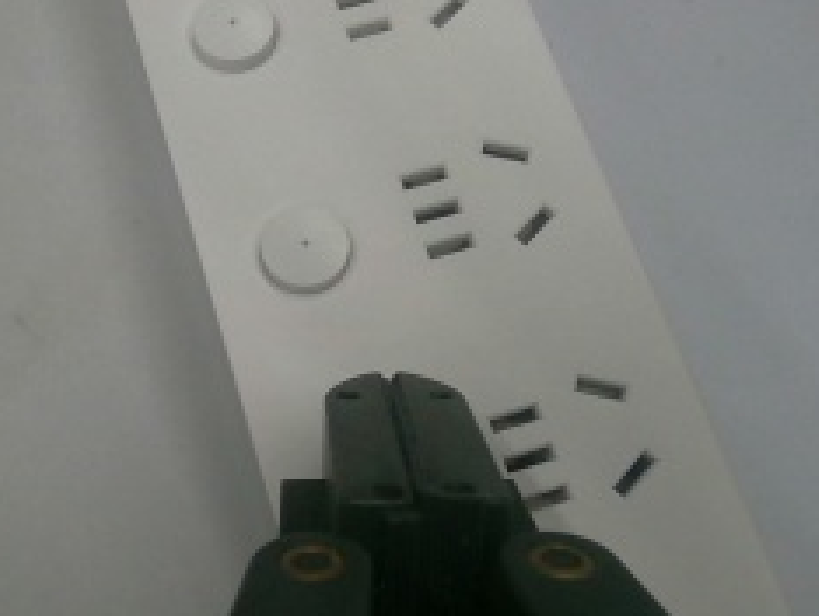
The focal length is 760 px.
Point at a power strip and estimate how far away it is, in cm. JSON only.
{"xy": [414, 246], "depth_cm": 12.1}
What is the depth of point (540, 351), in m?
0.117
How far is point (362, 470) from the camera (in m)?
0.079
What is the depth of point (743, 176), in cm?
15.8
